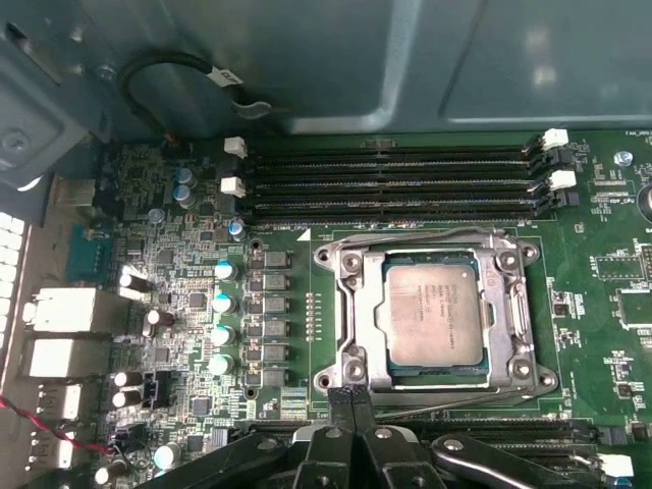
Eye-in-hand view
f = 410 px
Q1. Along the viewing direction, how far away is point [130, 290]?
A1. 18.7 cm

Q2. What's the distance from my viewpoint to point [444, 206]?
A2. 18.9 cm

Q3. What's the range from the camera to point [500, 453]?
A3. 10.2 cm

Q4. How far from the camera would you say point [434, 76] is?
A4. 16.5 cm

